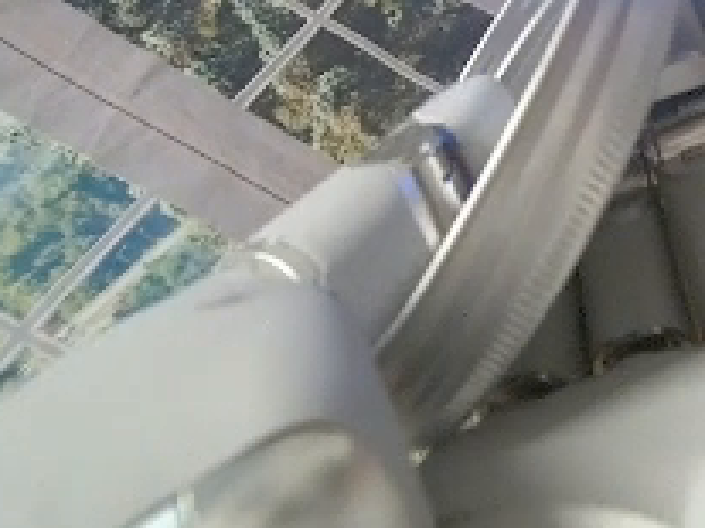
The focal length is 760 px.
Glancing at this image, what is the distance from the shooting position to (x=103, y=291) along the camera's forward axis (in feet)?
1.967

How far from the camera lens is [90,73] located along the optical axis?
0.673 meters

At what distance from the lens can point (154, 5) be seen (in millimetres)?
712

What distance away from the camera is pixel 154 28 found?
0.701 meters

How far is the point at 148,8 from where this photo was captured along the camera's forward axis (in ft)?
2.329

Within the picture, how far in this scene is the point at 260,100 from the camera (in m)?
0.685

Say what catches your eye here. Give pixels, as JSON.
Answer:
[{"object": "clear lid ring", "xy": [529, 178]}]

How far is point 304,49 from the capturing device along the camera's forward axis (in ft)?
2.343

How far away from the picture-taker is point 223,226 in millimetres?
629
